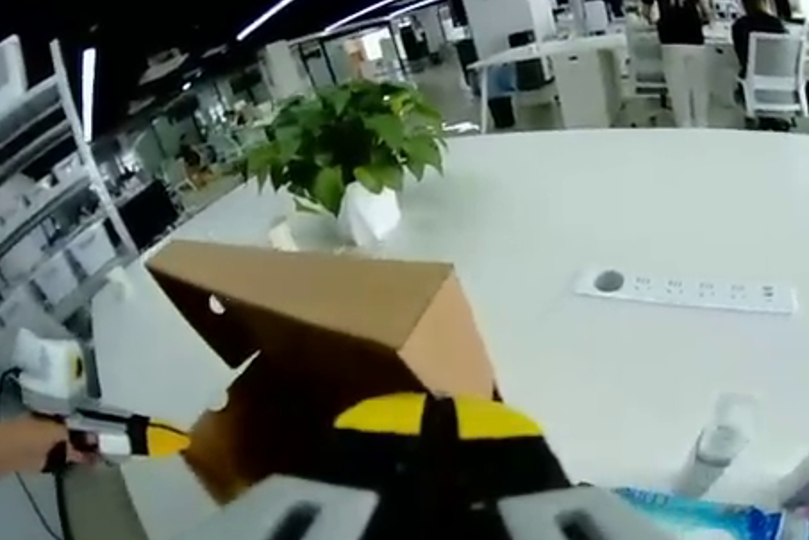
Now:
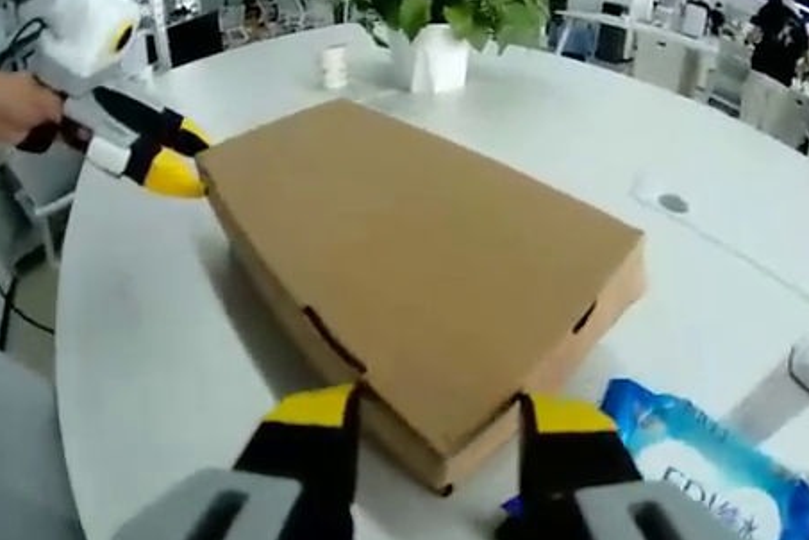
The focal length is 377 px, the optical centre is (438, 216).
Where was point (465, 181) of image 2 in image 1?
hidden
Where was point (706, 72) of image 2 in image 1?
[624, 62]
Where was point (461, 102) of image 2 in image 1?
[406, 234]
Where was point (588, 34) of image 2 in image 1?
[506, 72]
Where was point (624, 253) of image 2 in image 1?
hidden
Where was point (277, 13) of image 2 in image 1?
[215, 153]
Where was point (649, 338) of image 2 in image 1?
[602, 432]
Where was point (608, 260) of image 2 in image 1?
hidden
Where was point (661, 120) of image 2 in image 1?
[587, 176]
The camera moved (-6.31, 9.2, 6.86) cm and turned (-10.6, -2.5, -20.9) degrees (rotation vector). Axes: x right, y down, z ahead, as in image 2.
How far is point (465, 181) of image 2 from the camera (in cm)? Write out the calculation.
Match in image 1: hidden, so can't triangulate
Estimated depth ≈ 20.3 cm
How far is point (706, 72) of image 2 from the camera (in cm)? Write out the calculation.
Match in image 1: (624, 62)
Lens distortion: too large to triangulate
Estimated depth ≈ 229.2 cm
